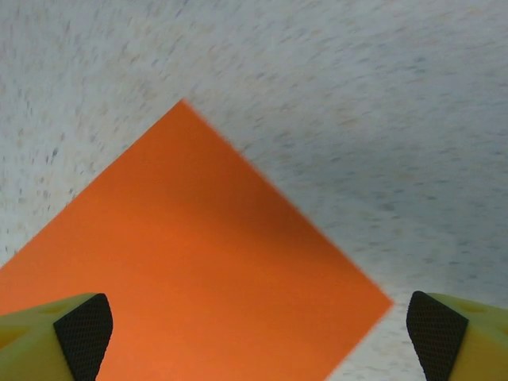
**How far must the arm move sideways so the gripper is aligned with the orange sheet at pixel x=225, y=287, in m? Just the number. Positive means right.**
-0.020

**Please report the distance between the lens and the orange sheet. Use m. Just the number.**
0.191

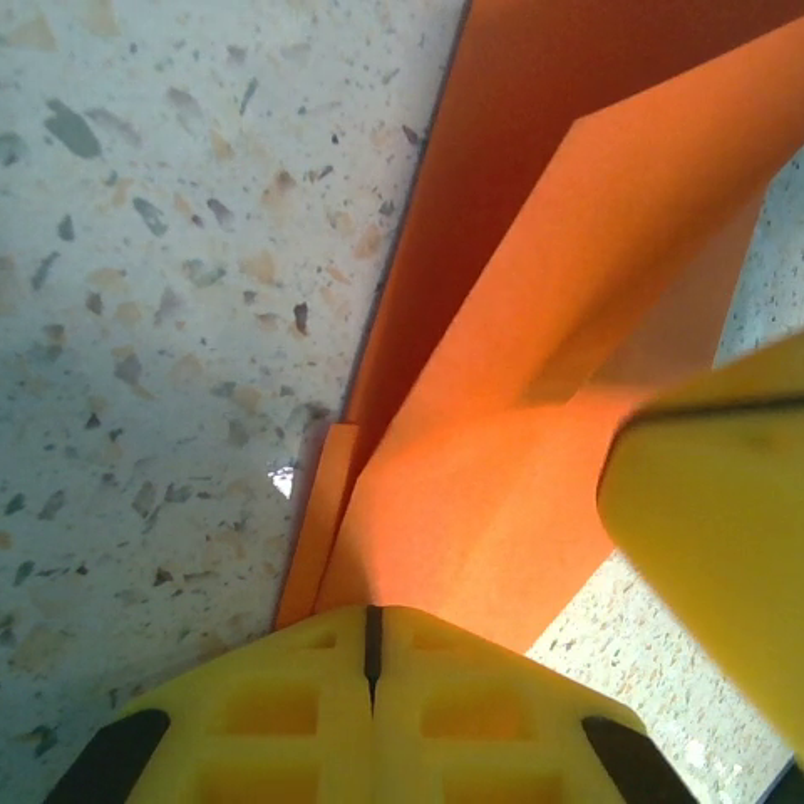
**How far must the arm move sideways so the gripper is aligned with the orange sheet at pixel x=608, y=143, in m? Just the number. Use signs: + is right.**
+0.024

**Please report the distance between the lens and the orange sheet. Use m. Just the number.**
0.068

